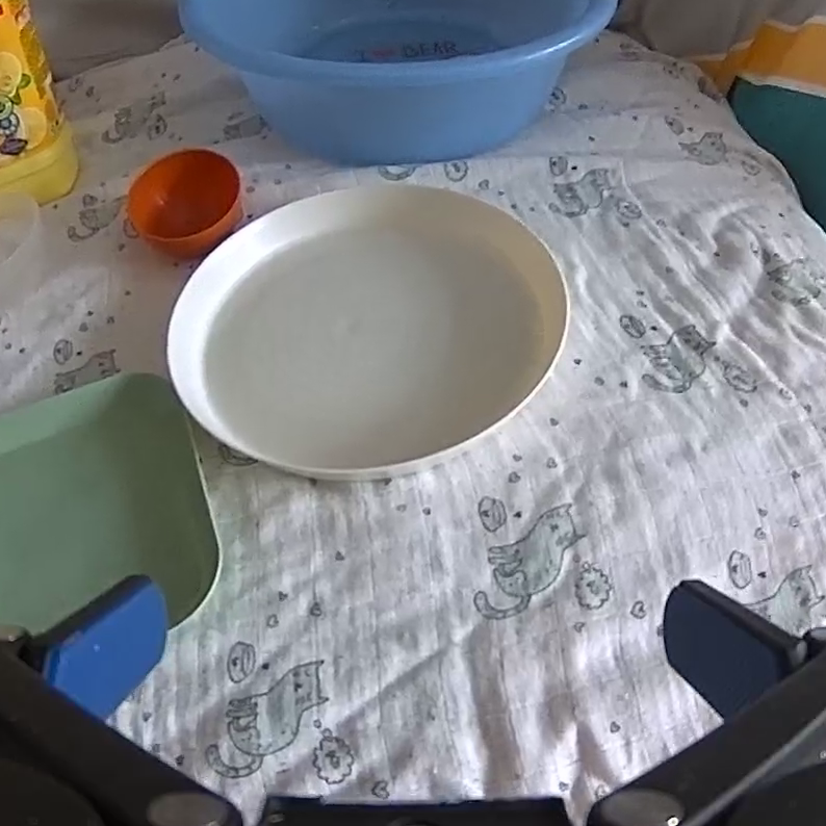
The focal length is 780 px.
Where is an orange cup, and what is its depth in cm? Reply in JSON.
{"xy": [188, 198], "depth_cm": 42.7}
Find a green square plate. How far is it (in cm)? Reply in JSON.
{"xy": [73, 493], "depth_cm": 32.4}
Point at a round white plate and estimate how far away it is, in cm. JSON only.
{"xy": [368, 329], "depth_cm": 37.5}
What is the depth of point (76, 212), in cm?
45.6
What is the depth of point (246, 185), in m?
0.448
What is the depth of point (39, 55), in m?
0.425
